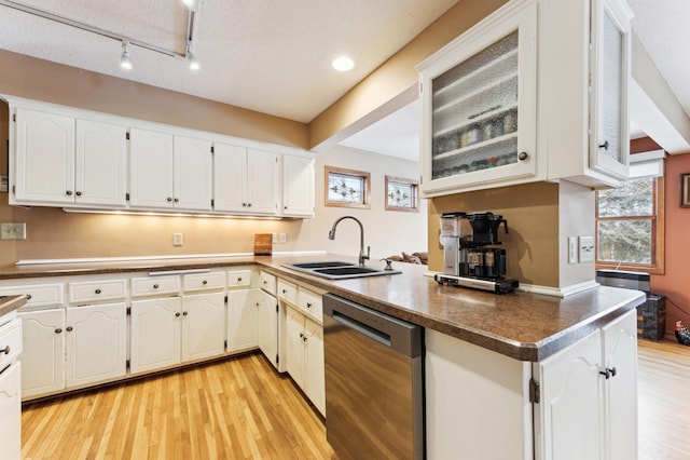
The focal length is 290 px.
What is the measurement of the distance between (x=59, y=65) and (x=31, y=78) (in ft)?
0.70

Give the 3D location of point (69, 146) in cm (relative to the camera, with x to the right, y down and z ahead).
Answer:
(-212, -64, 224)

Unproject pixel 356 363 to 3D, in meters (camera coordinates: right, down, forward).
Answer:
(0.05, 0.58, 1.28)

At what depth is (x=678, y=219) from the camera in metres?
3.54

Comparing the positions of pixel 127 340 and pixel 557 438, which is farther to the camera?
pixel 127 340

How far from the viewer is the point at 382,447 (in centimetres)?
114

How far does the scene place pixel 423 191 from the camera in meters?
1.64

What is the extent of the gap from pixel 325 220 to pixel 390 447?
2.97 meters

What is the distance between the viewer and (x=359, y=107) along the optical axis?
8.28 ft

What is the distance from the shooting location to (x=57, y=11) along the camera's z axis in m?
1.73

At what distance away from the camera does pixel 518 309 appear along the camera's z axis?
102cm

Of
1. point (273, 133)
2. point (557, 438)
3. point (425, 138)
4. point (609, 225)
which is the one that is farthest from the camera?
point (609, 225)

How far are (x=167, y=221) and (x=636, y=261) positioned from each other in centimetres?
574

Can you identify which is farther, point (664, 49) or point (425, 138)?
point (664, 49)

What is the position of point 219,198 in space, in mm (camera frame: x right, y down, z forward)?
(-1221, -309, 2830)

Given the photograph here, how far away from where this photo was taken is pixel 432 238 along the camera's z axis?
5.82 feet

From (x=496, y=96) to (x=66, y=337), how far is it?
9.99 feet

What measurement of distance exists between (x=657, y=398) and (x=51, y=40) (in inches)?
198

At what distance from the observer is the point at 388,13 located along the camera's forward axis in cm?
175

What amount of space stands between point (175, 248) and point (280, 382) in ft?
5.48

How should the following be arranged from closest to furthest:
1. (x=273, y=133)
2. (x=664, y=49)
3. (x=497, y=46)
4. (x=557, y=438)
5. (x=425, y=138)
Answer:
(x=557, y=438) → (x=497, y=46) → (x=425, y=138) → (x=664, y=49) → (x=273, y=133)

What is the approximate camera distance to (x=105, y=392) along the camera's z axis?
2148mm

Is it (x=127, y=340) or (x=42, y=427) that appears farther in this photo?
(x=127, y=340)
